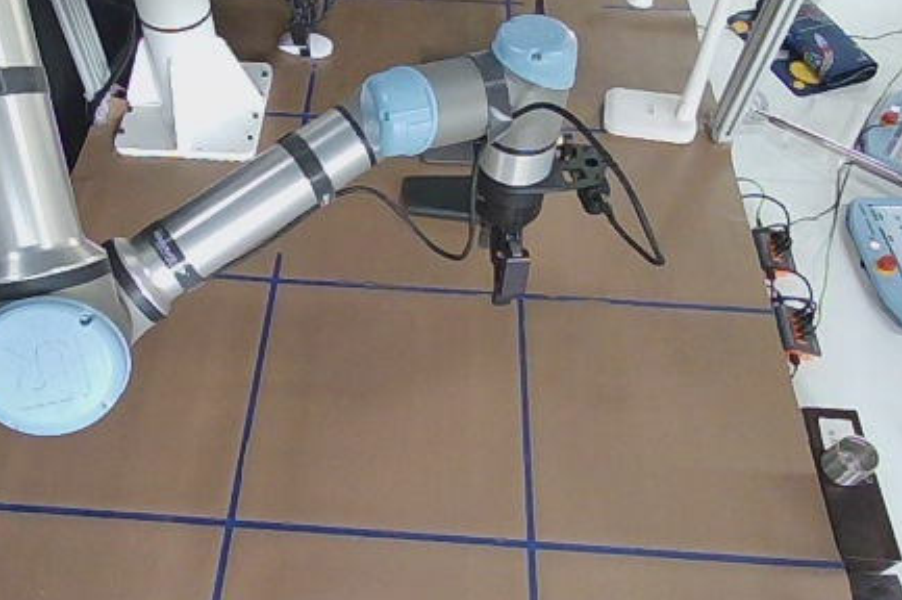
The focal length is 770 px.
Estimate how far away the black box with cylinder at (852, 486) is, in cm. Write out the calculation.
Opposite edges: (835, 409), (868, 562)
Physical size ~ 22.3 cm
Apparent size = sqrt((868 - 835)**2 + (562 - 409)**2) = 157 px
Distance = focal length * physical size / apparent size = 770 * 22.3 / 157 = 109.4 cm
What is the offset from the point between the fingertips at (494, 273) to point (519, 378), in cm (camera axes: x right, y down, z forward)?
7.2, 14.6, 22.1
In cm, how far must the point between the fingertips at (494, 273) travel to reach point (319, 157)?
27.7
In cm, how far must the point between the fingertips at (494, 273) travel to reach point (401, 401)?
28.5
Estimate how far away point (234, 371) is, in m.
1.154
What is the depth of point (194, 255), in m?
0.765
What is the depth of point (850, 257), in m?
1.415
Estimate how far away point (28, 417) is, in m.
0.600
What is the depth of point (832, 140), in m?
1.568
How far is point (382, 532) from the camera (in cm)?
101.7
